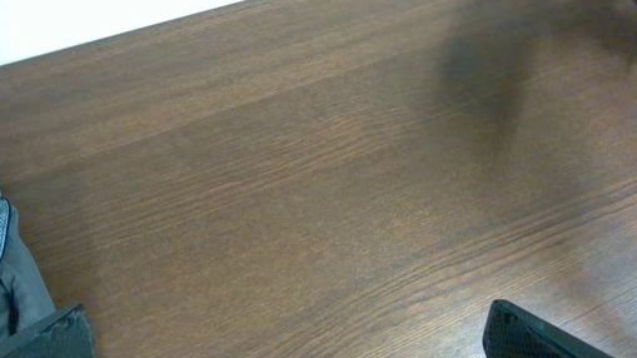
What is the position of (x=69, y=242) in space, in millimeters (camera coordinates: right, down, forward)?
(-236, 60, 368)

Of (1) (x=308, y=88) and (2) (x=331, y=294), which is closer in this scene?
(2) (x=331, y=294)

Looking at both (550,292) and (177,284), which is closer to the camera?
(177,284)

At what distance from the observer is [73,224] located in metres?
0.375

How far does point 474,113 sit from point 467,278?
197 millimetres

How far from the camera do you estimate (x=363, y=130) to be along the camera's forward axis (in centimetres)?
46.1

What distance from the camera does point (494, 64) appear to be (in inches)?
20.67

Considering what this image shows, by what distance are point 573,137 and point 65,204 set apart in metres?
0.566

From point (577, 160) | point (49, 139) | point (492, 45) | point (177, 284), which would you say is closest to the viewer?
point (177, 284)

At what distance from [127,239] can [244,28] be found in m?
0.286

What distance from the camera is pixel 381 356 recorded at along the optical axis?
1.213 ft

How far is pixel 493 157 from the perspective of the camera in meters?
0.470

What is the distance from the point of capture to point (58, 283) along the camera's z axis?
0.352 meters

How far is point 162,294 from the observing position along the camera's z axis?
0.363 metres

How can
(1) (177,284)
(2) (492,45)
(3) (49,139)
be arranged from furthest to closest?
(2) (492,45), (3) (49,139), (1) (177,284)

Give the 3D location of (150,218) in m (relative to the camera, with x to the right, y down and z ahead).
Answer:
(-0.165, 0.039, 0.388)

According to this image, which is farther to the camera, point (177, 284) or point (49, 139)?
point (49, 139)

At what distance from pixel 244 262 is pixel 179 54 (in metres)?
0.258

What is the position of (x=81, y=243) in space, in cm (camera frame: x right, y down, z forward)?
(-22.4, 6.1, 36.9)

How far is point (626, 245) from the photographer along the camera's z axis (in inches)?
17.66

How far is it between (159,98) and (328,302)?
283 mm

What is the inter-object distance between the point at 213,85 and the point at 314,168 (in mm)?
151

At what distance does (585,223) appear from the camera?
453 mm
